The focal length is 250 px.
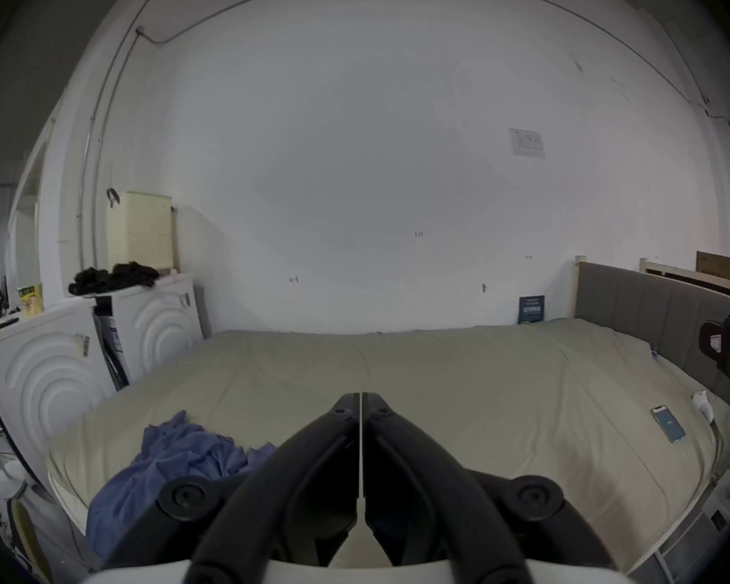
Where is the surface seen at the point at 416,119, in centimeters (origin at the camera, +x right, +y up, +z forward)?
(27.1, 88.5, 104.6)

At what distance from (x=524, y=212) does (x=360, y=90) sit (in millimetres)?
1092

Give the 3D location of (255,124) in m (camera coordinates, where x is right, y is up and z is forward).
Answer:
(-0.627, 0.966, 1.106)

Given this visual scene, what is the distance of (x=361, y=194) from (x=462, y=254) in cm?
58.3

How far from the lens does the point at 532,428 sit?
43.5cm

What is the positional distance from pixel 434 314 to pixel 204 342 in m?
1.187

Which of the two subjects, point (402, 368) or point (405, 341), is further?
point (405, 341)

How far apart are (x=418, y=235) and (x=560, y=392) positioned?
35.74 inches

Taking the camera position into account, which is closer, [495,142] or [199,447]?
[199,447]

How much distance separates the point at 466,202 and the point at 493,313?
600 millimetres

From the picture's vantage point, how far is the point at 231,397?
2.057 ft

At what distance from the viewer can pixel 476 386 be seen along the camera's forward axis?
0.652m

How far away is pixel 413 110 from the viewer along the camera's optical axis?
3.398ft

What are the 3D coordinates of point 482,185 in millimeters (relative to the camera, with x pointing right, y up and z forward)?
(603, 538, 1088)

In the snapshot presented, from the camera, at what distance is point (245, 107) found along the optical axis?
3.554ft

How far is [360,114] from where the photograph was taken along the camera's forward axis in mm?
1062

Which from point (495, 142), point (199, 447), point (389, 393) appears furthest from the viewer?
point (495, 142)

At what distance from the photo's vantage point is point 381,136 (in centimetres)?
108.2

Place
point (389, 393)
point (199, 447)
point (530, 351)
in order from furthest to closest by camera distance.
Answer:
point (530, 351) → point (389, 393) → point (199, 447)

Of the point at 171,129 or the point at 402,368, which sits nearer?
the point at 402,368

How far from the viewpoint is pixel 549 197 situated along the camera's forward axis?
105.4 centimetres

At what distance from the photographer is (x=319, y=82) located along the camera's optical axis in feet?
3.387

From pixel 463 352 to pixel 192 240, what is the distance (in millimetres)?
1603
